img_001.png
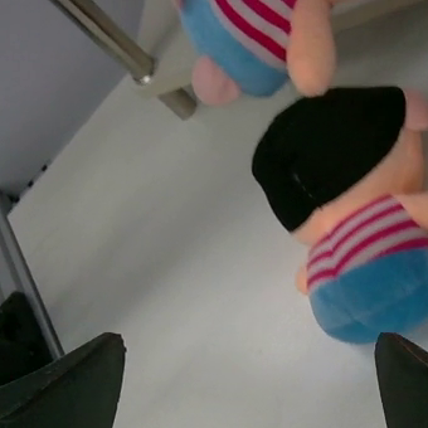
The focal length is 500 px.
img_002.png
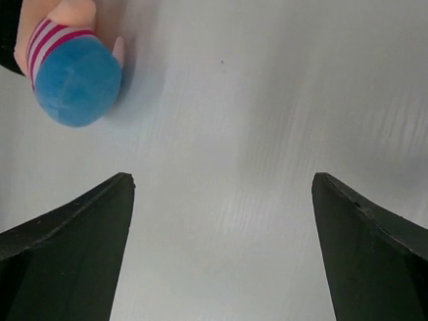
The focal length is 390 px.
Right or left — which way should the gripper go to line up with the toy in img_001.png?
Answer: right
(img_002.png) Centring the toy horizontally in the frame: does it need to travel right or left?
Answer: right
